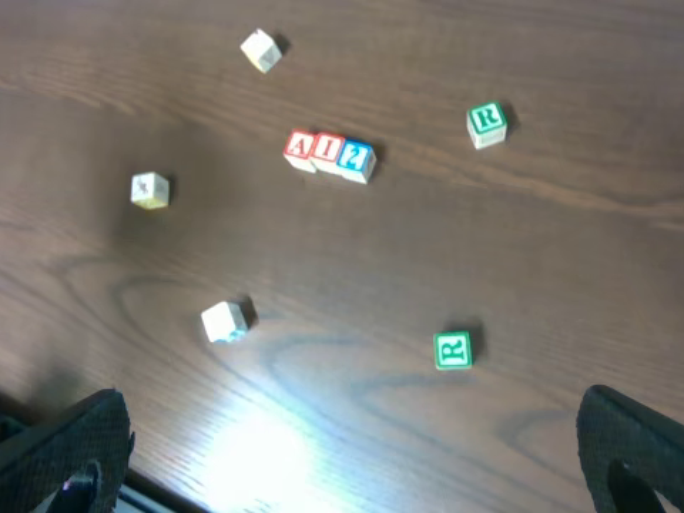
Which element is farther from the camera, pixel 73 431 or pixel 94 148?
pixel 94 148

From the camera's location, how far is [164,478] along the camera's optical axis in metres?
0.47

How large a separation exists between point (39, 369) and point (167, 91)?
1.219 ft

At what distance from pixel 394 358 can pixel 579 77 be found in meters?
0.33

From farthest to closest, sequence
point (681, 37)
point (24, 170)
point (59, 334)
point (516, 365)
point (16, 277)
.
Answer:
1. point (24, 170)
2. point (16, 277)
3. point (59, 334)
4. point (681, 37)
5. point (516, 365)

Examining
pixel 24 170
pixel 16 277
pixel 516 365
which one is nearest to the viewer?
pixel 516 365

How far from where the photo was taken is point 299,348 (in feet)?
1.52

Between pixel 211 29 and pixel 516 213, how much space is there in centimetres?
44.9

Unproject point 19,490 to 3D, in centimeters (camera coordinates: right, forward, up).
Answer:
(-4.6, 6.6, -3.3)

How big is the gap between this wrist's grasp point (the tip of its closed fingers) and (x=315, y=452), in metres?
0.37

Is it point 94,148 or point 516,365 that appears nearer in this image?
point 516,365

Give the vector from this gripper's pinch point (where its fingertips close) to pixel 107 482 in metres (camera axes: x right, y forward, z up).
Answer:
(-0.045, -0.007, -0.009)

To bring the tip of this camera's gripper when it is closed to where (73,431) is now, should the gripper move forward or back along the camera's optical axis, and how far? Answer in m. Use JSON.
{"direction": "back", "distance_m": 0.017}

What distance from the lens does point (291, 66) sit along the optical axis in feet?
1.80

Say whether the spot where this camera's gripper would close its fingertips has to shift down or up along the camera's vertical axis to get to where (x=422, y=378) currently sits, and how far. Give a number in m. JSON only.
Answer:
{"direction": "down", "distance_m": 0.078}

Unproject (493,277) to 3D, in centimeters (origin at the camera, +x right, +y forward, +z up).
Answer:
(14.2, 43.2, -1.9)

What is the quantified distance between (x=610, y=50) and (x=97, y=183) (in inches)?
23.74

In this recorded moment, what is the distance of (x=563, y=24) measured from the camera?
47.3cm

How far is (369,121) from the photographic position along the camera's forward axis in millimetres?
505

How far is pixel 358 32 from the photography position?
0.54m

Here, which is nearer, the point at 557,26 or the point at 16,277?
the point at 557,26

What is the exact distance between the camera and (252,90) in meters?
0.56

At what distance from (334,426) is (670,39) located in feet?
1.62

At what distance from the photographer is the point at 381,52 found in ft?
1.71

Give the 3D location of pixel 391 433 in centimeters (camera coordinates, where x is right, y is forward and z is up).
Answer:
(4.5, 42.3, -16.2)

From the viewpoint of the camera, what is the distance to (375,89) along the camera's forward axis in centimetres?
51.3

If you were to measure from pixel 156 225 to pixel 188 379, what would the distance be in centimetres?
18.5
